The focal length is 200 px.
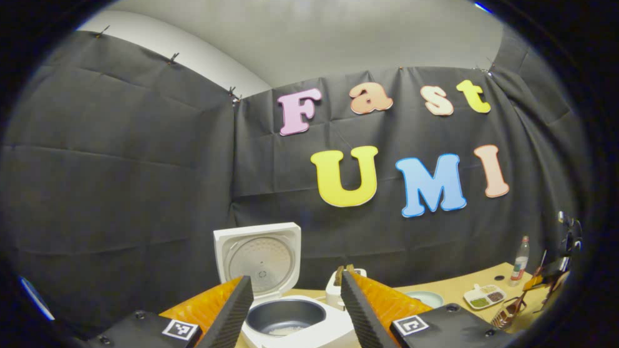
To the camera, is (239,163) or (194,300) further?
(239,163)

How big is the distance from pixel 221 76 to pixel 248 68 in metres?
0.787

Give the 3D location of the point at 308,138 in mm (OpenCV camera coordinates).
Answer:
(-3, -232, 1137)

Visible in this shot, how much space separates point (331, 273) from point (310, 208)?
0.408 metres

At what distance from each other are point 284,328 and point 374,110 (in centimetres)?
121.7

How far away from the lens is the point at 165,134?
0.803 metres

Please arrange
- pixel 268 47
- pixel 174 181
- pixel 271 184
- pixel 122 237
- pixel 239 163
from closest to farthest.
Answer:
pixel 122 237 < pixel 174 181 < pixel 271 184 < pixel 239 163 < pixel 268 47

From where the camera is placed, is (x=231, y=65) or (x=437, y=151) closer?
(x=437, y=151)

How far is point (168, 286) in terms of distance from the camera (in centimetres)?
59.1

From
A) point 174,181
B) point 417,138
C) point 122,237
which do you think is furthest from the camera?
point 417,138

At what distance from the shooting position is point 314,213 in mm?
1006

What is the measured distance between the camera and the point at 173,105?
86.8 cm

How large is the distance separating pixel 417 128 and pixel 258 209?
102.7cm

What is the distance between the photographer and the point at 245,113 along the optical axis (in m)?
1.365

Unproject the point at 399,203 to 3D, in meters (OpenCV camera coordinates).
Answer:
(0.440, 0.151, 0.895)

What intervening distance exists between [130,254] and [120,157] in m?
0.464

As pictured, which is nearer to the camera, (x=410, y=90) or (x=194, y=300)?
(x=194, y=300)

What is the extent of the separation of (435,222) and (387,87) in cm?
89.3

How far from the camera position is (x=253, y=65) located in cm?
256.5

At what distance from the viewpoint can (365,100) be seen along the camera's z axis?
3.509 feet

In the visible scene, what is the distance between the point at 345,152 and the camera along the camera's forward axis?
1037 mm

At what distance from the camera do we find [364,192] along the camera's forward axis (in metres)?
0.952

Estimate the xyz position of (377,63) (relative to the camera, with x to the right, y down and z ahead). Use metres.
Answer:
(0.992, -1.777, 2.308)
